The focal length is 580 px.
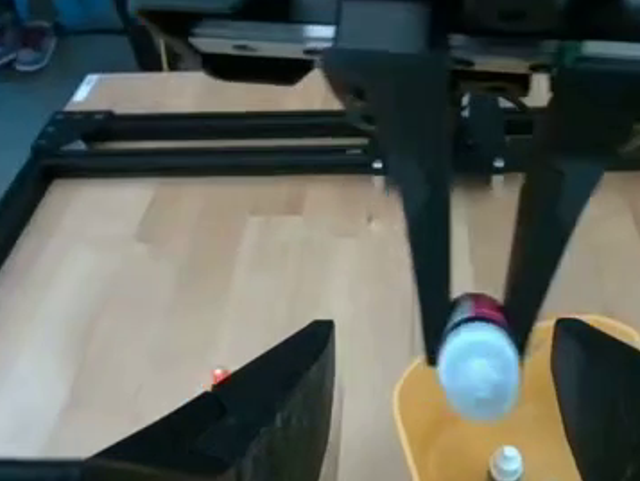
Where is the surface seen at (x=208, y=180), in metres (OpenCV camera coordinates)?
(-0.101, -0.056, 0.560)

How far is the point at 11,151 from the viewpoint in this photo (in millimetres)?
2137

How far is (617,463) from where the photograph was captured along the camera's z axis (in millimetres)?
75

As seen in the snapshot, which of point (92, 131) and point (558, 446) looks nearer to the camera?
point (558, 446)

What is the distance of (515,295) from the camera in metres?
0.14

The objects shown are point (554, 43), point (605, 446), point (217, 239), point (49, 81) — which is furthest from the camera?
point (49, 81)

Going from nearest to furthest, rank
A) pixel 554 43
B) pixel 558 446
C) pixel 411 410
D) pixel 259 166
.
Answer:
pixel 554 43
pixel 411 410
pixel 558 446
pixel 259 166

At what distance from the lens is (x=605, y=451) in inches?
3.11

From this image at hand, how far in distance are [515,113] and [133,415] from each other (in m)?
0.42

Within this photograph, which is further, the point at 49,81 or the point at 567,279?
the point at 49,81

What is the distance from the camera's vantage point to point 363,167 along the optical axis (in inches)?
21.10

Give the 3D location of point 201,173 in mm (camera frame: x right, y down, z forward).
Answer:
(-108, -63, 562)

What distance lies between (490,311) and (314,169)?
416mm

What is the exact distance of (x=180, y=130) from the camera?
1.950 ft

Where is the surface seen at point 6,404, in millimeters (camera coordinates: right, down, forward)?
(-209, 111, 420)

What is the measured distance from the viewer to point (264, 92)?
0.64m

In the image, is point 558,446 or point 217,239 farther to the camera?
point 217,239

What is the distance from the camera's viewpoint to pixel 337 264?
1.540 feet

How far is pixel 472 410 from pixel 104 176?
1.713ft

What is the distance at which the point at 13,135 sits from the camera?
220.7 cm

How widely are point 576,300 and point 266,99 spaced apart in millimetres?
381

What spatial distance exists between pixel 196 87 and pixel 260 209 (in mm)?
217

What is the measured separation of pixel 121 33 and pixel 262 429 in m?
2.90
